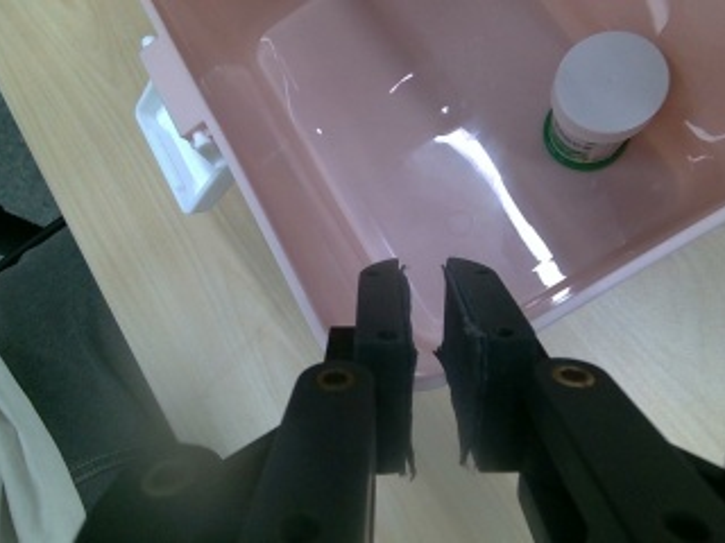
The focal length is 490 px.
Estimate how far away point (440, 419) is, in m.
0.235
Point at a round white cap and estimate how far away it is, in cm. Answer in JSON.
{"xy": [612, 80], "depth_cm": 18.2}
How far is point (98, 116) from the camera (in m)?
0.297
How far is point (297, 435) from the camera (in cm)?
6.1
